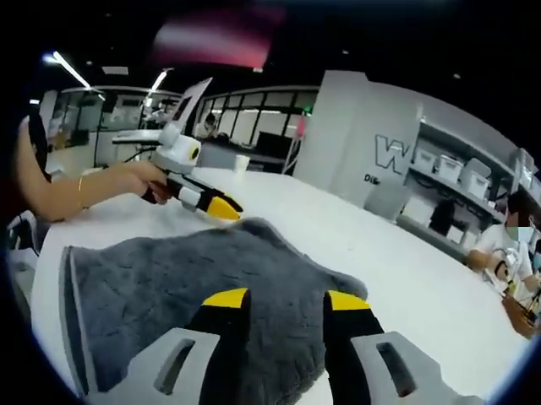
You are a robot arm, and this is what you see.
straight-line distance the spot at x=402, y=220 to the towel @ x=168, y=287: 197.4 centimetres
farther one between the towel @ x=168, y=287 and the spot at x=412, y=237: the spot at x=412, y=237
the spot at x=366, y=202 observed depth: 169.3 centimetres
